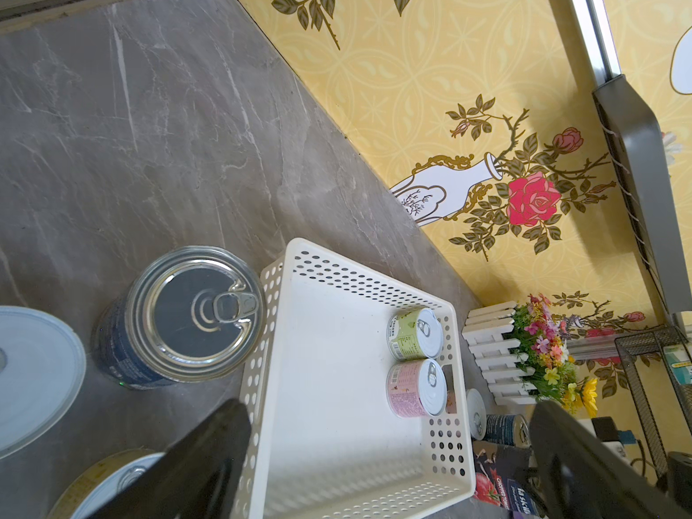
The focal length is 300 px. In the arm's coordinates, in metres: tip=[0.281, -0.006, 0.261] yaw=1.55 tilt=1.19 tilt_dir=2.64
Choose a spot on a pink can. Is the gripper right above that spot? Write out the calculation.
Pink can: pixel (416, 386)
Going straight down, the gripper lands at: (146, 420)
Error right in the image ≈ 0.303 m
Error up in the image ≈ 0.040 m
Image right, in the arm's axes = (cos(yaw), sin(yaw)) = (cos(1.55), sin(1.55)) = (0.021, 1.000)
Image up, in the arm's axes = (-sin(yaw), cos(yaw)) = (-1.000, 0.021)
Move = error right * image right + error up * image up = 0.303 * (0.021, 1.000) + 0.040 * (-1.000, 0.021) = (-0.034, 0.304) m
New position = tip + move = (0.281, -0.006) + (-0.034, 0.304) = (0.247, 0.298) m
Distance to move = sqrt((-0.034)^2 + 0.304^2) = 0.306 m
Lined up (within 0.02 m)? 0.306 >= 0.02, so no
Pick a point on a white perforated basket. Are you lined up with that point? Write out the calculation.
White perforated basket: pixel (342, 462)
Going straight down, the gripper lands at: (146, 420)
Error right in the image ≈ 0.217 m
Error up in the image ≈ -0.042 m
Image right, in the arm's axes = (cos(yaw), sin(yaw)) = (cos(1.55), sin(1.55)) = (0.021, 1.000)
Image up, in the arm's axes = (-sin(yaw), cos(yaw)) = (-1.000, 0.021)
Move = error right * image right + error up * image up = 0.217 * (0.021, 1.000) + (-0.042) * (-1.000, 0.021) = (0.047, 0.216) m
New position = tip + move = (0.281, -0.006) + (0.047, 0.216) = (0.328, 0.210) m
Distance to move = sqrt(0.047^2 + 0.216^2) = 0.221 m
Lined up (within 0.02 m)? 0.221 >= 0.02, so no
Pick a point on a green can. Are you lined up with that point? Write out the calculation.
Green can: pixel (414, 334)
Going straight down, the gripper lands at: (146, 420)
Error right in the image ≈ 0.303 m
Error up in the image ≈ 0.110 m
Image right, in the arm's axes = (cos(yaw), sin(yaw)) = (cos(1.55), sin(1.55)) = (0.021, 1.000)
Image up, in the arm's axes = (-sin(yaw), cos(yaw)) = (-1.000, 0.021)
Move = error right * image right + error up * image up = 0.303 * (0.021, 1.000) + 0.110 * (-1.000, 0.021) = (-0.104, 0.305) m
New position = tip + move = (0.281, -0.006) + (-0.104, 0.305) = (0.177, 0.299) m
Distance to move = sqrt((-0.104)^2 + 0.305^2) = 0.322 m
Lined up (within 0.02 m)? 0.322 >= 0.02, so no
